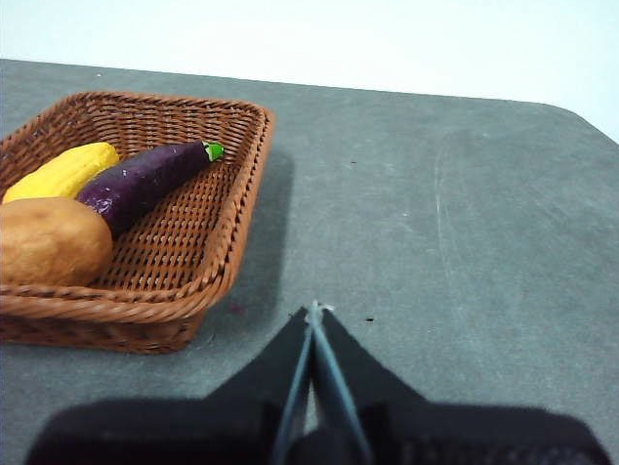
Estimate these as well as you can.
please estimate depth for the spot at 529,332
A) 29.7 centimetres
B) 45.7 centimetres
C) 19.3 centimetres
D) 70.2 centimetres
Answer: A) 29.7 centimetres
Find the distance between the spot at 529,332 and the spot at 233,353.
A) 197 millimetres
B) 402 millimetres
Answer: A) 197 millimetres
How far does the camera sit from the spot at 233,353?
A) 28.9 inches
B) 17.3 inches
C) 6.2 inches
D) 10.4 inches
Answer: D) 10.4 inches
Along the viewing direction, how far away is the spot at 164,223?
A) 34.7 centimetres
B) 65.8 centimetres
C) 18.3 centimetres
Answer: A) 34.7 centimetres
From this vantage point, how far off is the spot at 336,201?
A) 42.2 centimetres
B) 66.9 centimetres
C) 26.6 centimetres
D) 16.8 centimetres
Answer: A) 42.2 centimetres
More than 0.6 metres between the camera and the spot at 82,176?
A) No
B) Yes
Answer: A) No
